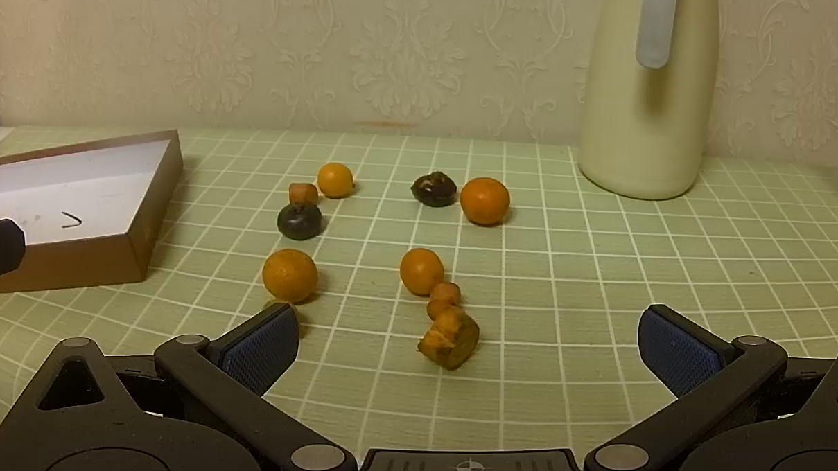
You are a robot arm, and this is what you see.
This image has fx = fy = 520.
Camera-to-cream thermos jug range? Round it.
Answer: Somewhere near 0.39 meters.
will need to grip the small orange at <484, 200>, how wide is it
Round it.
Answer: Looks like 0.04 meters.
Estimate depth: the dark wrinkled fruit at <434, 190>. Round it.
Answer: Its depth is about 0.47 meters.
